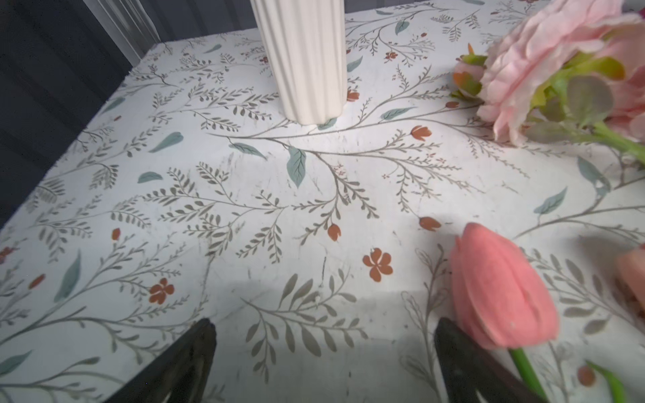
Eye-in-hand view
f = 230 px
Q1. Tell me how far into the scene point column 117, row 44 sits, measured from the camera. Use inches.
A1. 13.3 inches

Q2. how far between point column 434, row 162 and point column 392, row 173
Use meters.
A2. 0.030 meters

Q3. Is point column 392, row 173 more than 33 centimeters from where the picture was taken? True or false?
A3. false

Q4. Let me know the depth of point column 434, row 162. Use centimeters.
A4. 15.7 centimeters

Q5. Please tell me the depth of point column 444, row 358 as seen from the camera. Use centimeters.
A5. 8.8 centimeters

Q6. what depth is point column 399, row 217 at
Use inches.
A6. 5.4 inches

